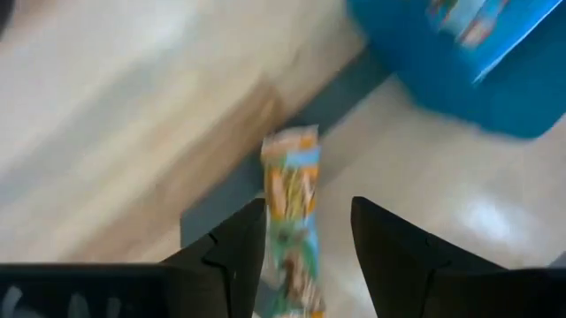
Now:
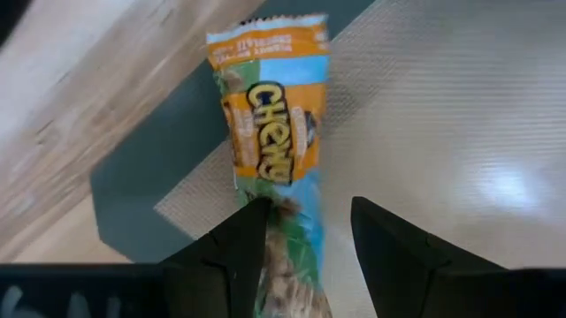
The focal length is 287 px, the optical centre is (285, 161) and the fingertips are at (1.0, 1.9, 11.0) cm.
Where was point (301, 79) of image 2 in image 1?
[306, 162]
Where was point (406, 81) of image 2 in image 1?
[365, 155]
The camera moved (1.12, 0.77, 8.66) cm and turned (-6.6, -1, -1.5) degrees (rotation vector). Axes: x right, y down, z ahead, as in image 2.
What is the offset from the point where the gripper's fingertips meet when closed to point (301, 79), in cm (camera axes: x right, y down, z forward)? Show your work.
Same point in image 1: (306, 162)
Lens distortion: small
With the camera's turn undone = (306, 162) rotated by (6.6, 1, 1.5) degrees = (312, 129)
Disparity in y = 129 − 79 = 50 px
Pixels from centre = 129 − 161 = -32 px
Depth = (focal length × move down − pixels from centre × move ahead) ÷ disparity = (287 × 0.77 − (-32) × 8.66) ÷ 50 = (220.99 − (-277.12)) ÷ 50 = 498.11 ÷ 50 = 10.0 cm
Right of the camera = (x − centre x) × depth ÷ focal length = (301 − 285) × 10.0 ÷ 287 = 0.6 cm
Down from the camera = (y − centre y) × depth ÷ focal length = (79 − 161) × 10.0 ÷ 287 = -2.9 cm
From the fingertips = (right, down, depth) − fingertips = (0.6, -2.9, 10.0) − (1.0, 1.9, 11.0) = (-0.4, -4.8, -1.0) cm
Would the fingertips close on that exact spot? no
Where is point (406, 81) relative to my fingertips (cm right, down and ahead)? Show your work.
Same point in image 1: (365, 155)
Lens distortion: small
With the camera's turn undone = (365, 155) rotated by (6.6, 1, 1.5) degrees = (372, 124)
Disparity in y = 124 − 81 = 43 px
Pixels from centre = 124 − 161 = -37 px
Depth = (focal length × move down − pixels from centre × move ahead) ÷ disparity = (287 × 0.77 − (-37) × 8.66) ÷ 43 = (220.99 − (-320.42)) ÷ 43 = 541.41 ÷ 43 = 12.6 cm
Right of the camera = (x − centre x) × depth ÷ focal length = (406 − 285) × 12.6 ÷ 287 = 5.3 cm
Down from the camera = (y − centre y) × depth ÷ focal length = (81 − 161) × 12.6 ÷ 287 = -3.5 cm
From the fingertips = (right, down, depth) − fingertips = (5.3, -3.5, 12.6) − (1.0, 1.9, 11.0) = (4.3, -5.4, 1.6) cm
Would the fingertips close on that exact spot? no
